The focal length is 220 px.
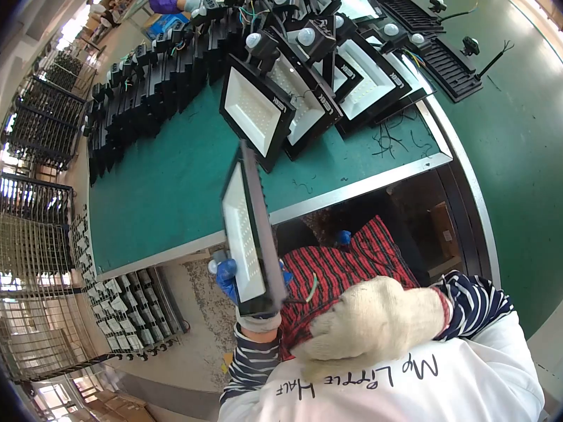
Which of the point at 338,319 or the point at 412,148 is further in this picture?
the point at 412,148

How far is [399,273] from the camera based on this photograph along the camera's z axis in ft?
1.225

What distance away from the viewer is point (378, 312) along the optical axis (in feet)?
0.550

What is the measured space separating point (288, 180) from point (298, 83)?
0.508ft

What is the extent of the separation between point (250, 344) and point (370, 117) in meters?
0.397

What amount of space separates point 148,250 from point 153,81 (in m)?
0.367

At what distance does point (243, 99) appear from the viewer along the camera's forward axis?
1.123 feet

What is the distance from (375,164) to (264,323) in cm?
29.8

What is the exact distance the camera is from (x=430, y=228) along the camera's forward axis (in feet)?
2.937

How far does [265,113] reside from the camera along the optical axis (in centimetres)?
30.6

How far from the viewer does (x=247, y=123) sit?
0.351m

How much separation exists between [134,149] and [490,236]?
2.741 feet

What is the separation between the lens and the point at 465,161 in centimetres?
27.2

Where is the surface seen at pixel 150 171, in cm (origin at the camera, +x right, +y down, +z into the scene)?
(-31.4, -9.2, 44.2)

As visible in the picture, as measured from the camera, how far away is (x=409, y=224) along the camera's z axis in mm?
963

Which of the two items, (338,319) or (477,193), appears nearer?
(338,319)

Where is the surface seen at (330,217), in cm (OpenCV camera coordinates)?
(24.8, 3.1, 108.7)

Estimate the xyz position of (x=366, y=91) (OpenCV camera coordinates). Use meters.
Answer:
(0.134, -0.192, 0.291)

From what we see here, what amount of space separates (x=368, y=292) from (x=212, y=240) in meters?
0.278

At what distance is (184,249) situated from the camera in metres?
0.386
